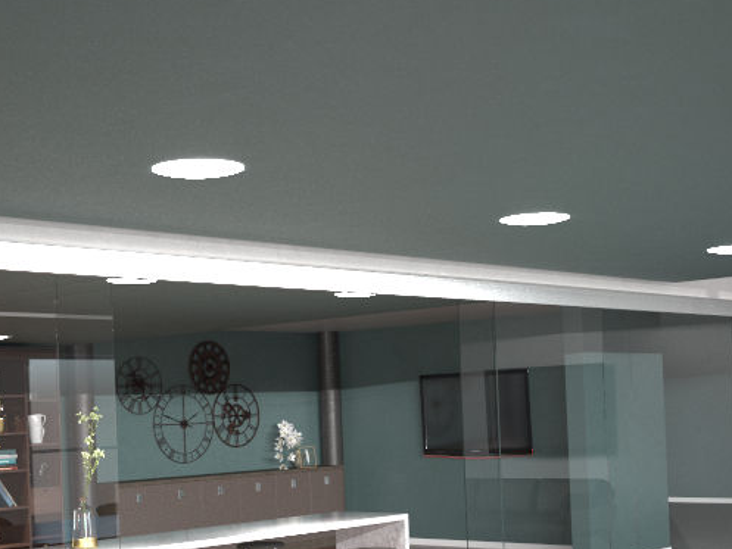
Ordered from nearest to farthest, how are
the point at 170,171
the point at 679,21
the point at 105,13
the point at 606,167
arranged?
the point at 105,13, the point at 679,21, the point at 170,171, the point at 606,167

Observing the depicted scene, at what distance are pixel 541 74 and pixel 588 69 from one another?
0.09 m

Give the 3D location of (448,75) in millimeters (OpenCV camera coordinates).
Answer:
(164, -395, 2659)

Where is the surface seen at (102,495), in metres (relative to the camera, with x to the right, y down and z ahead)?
(-0.92, 0.77, 4.50)

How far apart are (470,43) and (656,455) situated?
5.38 metres

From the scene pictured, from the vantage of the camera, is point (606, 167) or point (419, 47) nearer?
point (419, 47)

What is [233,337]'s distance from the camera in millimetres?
12996

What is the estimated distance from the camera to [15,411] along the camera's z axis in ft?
14.0

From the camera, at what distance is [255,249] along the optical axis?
505cm

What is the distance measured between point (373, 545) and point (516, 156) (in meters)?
5.36

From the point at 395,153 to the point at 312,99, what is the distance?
65cm

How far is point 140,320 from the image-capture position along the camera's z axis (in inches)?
342

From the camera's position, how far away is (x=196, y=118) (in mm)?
2936

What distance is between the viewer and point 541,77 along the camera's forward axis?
270 centimetres

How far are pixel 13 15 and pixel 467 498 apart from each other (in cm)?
431

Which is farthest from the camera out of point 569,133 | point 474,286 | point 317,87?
point 474,286

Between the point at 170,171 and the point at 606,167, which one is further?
the point at 606,167

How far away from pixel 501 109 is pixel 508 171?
78 cm

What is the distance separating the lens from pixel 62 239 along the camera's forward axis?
4.38 meters

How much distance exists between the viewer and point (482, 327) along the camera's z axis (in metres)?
6.28

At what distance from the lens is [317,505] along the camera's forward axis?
42.9 ft

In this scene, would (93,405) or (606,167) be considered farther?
(93,405)

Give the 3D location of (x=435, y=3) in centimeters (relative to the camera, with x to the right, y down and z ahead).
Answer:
(11, -44, 219)
